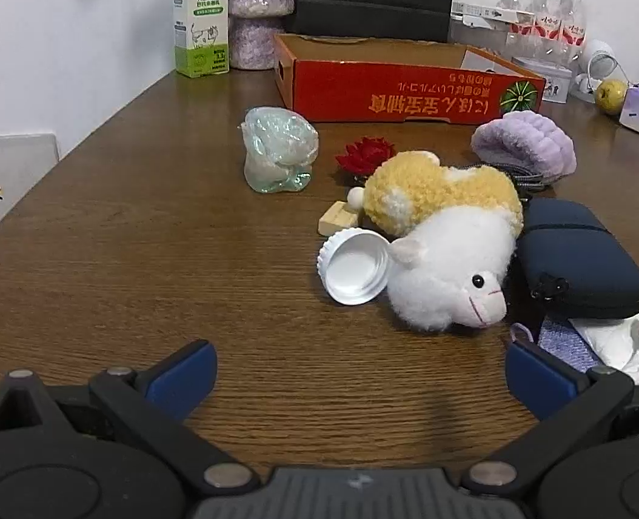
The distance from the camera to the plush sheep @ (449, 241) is 21.6 cm.
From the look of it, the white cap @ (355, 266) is 23.4 cm from the camera.
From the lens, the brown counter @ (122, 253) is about 27.3 cm away.
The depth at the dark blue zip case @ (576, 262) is 21.4 cm.
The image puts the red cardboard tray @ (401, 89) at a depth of 47.2 cm.
